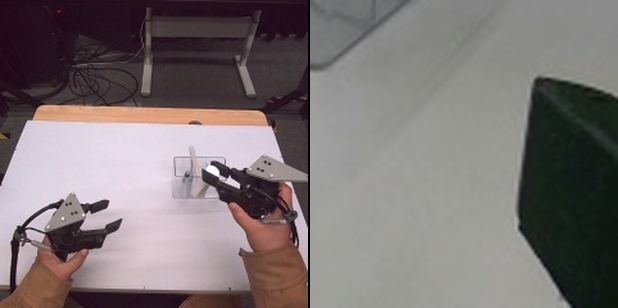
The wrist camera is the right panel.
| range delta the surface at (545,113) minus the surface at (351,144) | -164 mm |
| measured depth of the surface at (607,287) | 93 mm |
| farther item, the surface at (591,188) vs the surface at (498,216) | The surface at (498,216) |
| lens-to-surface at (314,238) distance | 233 mm |
